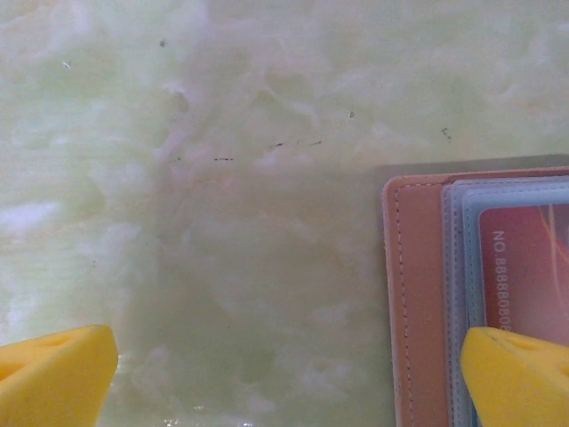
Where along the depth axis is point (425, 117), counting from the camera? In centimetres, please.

It's 10.5 centimetres away.

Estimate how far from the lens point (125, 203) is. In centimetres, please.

I'd say 10.4 centimetres.

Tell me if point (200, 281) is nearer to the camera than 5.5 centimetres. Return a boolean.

false

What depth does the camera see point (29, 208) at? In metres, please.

It's about 0.104 metres away.

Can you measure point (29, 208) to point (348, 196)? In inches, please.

I get 3.8 inches.

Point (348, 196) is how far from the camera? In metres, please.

About 0.104 metres.

